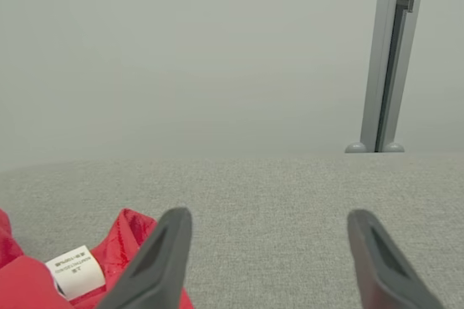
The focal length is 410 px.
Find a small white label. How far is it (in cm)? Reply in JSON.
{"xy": [76, 268], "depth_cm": 25.2}
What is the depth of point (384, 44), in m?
0.66
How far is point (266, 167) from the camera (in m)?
0.42
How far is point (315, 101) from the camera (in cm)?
71.1
